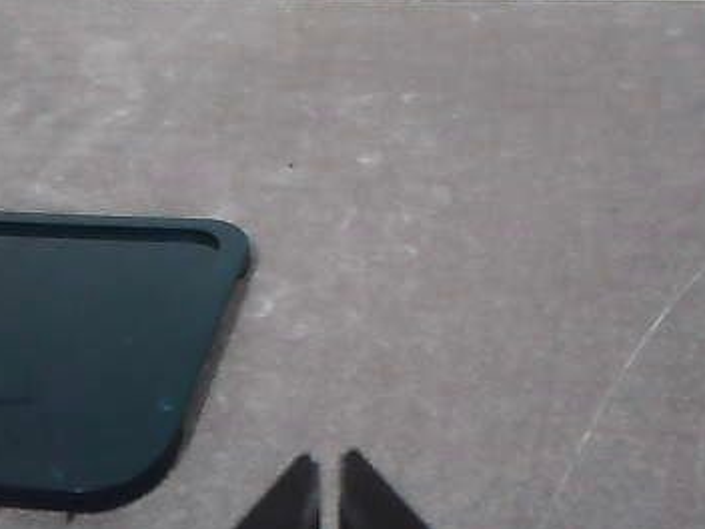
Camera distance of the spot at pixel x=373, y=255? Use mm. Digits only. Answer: 390
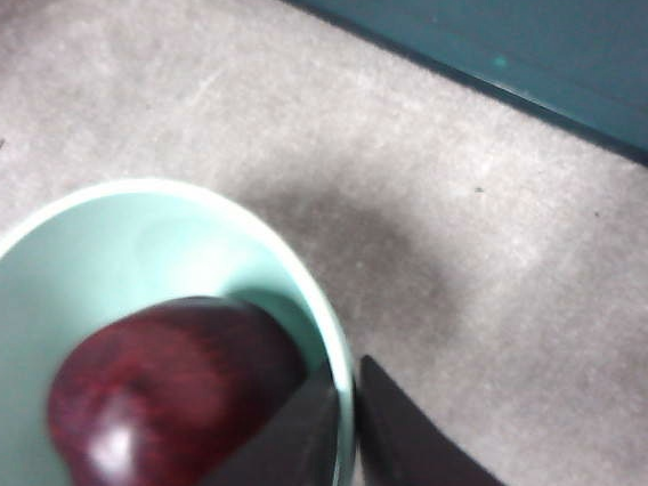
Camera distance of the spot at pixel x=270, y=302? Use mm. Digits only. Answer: 154
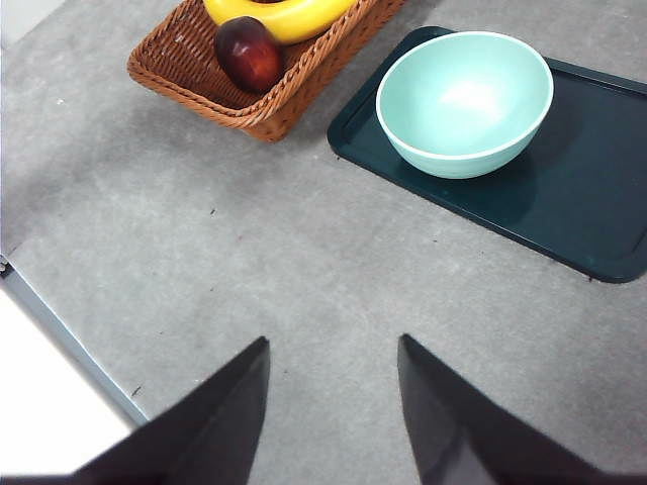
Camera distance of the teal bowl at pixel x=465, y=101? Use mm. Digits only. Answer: 373
